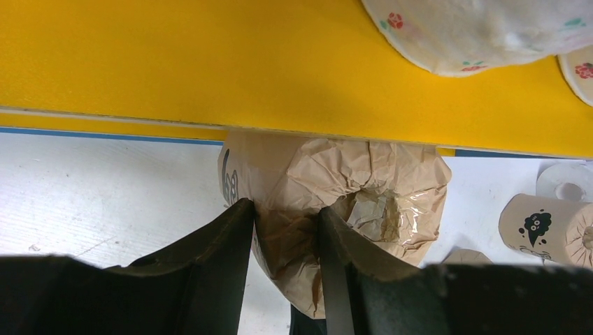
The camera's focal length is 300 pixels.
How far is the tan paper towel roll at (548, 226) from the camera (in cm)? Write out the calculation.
Actual size ≈ 10.1 cm
Opposite edges: (544, 258), (552, 199)
Size in the image = √((552 - 544)² + (258 - 199)²) = 60 px
Distance from the camera = focal length × actual size / size in the image = 300 × 10.1 / 60 = 50.5 cm
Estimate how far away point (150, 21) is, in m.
0.083
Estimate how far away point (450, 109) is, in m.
0.127
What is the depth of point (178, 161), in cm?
34.4
